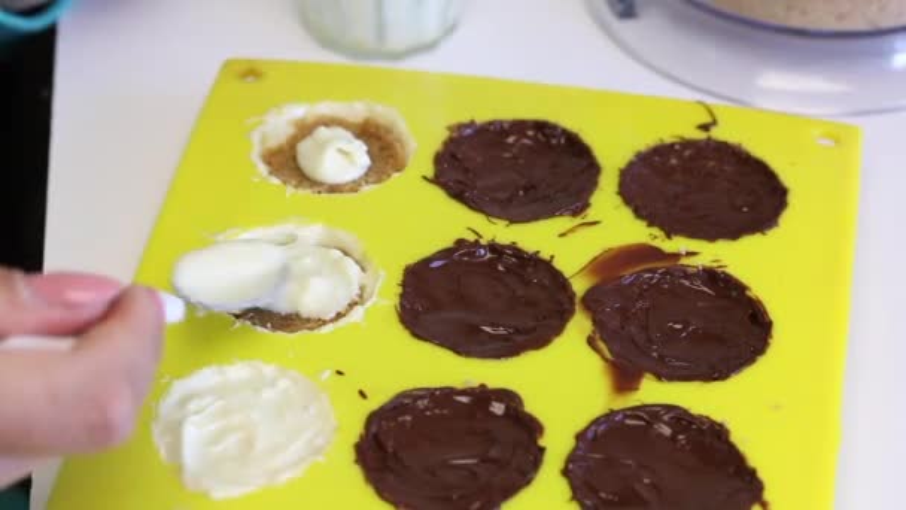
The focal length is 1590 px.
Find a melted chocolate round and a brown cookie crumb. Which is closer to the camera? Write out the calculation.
Melted chocolate round: at (680, 322), depth ≈ 60.7 cm
Brown cookie crumb: at (362, 130), depth ≈ 69.1 cm
Comparison: 60.7 < 69.1
Closer to the camera: melted chocolate round
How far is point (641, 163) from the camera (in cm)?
66.9
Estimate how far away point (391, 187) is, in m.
0.658
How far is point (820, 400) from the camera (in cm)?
57.6
